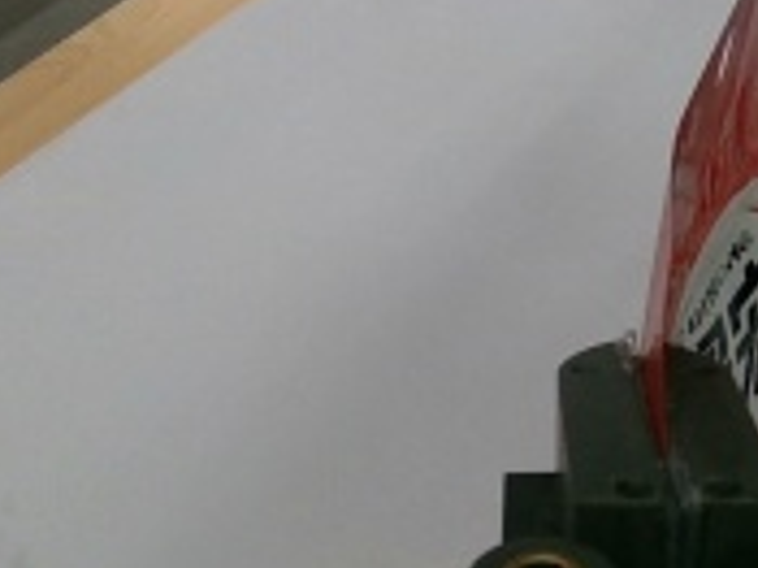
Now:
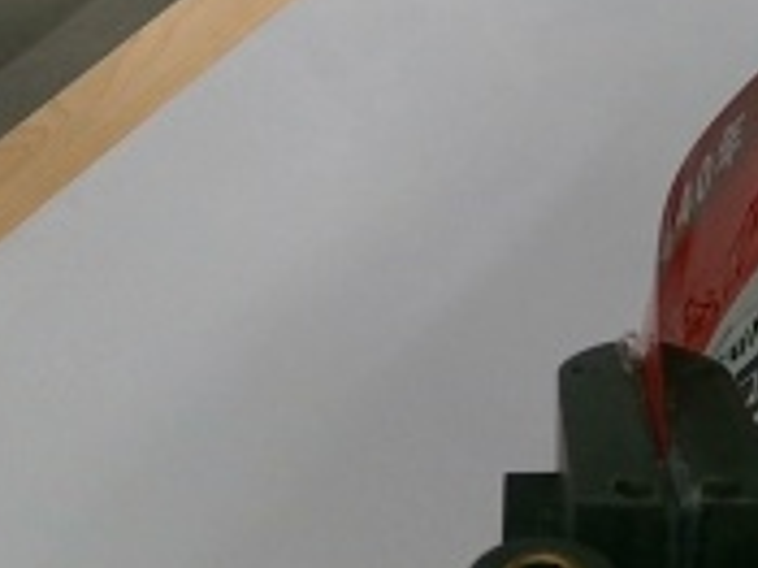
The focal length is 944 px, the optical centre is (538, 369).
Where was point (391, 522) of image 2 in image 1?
[425, 445]
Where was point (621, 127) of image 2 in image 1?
[677, 74]
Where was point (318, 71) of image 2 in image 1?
[370, 3]
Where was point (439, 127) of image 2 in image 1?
[491, 64]
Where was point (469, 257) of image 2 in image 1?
[516, 192]
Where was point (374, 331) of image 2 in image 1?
[416, 258]
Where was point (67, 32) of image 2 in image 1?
out of view
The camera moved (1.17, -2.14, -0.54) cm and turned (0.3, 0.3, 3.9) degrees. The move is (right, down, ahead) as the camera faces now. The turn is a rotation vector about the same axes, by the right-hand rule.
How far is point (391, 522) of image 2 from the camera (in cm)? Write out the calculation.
Same point in image 1: (425, 445)
Lens distortion: small
With the camera's turn undone = (425, 445) rotated by (-0.3, -0.3, -3.9) degrees = (426, 458)
Shift in y = 458 - 522 = -64 px
Pixels from centre = 458 - 369 = 89 px
Depth = (focal length · move down - pixels from centre · move ahead) / shift = (944 · (-2.14) - 89 · (-0.54)) / (-64) = (-2020.16 - (-48.06)) / (-64) = -1972.1 / (-64) = 30.8 cm
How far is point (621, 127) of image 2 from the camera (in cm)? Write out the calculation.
Same point in image 1: (677, 74)
Lens distortion: small
With the camera's turn undone = (677, 74) rotated by (-0.3, -0.3, -3.9) degrees = (652, 71)
Shift in y = 71 - 127 = -56 px
Pixels from centre = 71 - 369 = -298 px
Depth = (focal length · move down - pixels from centre · move ahead) / shift = (944 · (-2.14) - (-298) · (-0.54)) / (-56) = (-2020.16 - 160.92) / (-56) = -2181.08 / (-56) = 38.9 cm
